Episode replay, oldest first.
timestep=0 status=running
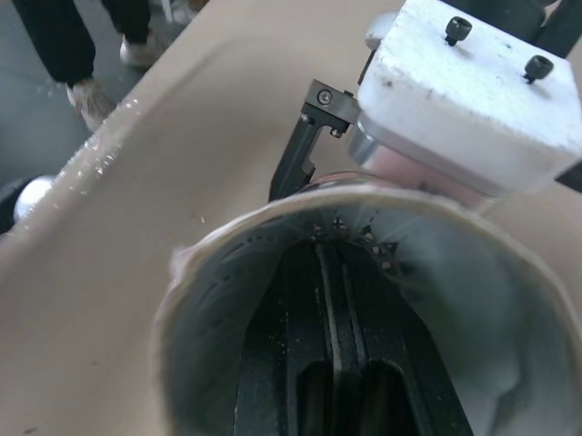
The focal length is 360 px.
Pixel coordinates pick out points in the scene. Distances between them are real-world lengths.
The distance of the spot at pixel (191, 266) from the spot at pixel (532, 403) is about 2.7 in.
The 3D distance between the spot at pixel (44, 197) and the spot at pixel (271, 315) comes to 7.6 in.
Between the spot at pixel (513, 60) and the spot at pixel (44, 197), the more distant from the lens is the spot at pixel (44, 197).
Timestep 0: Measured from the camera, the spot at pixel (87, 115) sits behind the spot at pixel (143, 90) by 26.2 in.
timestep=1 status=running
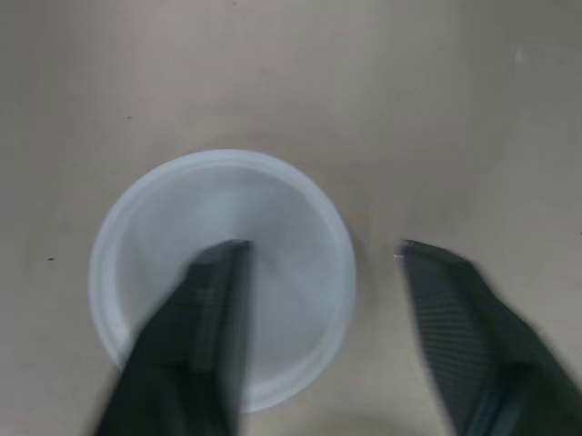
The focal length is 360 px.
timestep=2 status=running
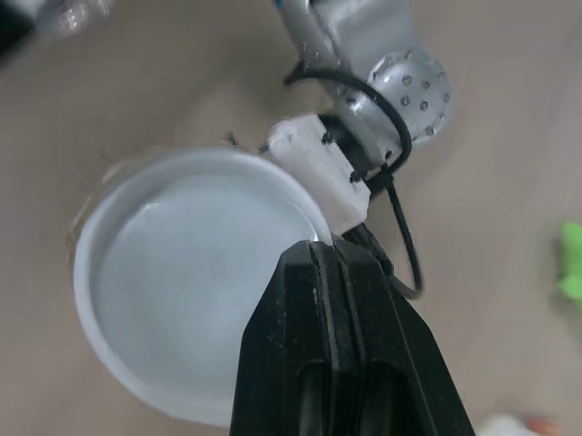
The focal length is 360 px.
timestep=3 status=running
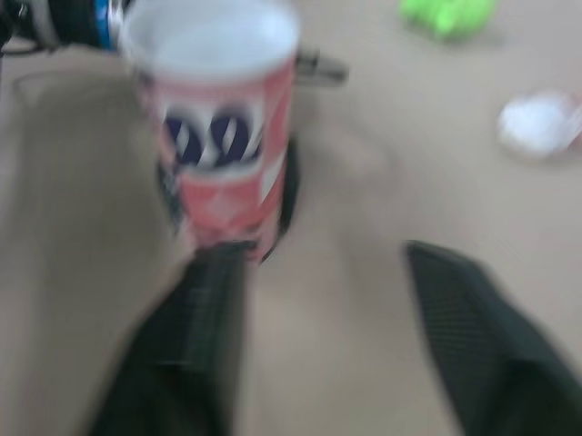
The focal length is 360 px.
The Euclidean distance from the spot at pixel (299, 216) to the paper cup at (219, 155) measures 4.2 in.
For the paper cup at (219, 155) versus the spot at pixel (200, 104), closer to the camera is the spot at pixel (200, 104).
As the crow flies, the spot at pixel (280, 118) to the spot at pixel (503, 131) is 10.1 in.
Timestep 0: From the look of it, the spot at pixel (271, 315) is 2.5 in from the camera.
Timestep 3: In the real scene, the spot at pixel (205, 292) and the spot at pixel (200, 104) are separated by 3.3 in, point to point.
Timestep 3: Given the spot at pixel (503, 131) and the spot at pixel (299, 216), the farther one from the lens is the spot at pixel (503, 131).
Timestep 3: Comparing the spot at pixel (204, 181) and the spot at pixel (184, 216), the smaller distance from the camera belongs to the spot at pixel (204, 181).
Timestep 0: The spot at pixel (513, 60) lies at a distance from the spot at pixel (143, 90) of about 8.9 in.
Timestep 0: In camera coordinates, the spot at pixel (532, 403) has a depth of 2.6 in.
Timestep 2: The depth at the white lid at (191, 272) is 4.0 in.
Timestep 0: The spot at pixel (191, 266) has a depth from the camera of 2.6 in.
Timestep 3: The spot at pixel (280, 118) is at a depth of 5.9 in.
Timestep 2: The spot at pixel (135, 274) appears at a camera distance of 3.8 in.
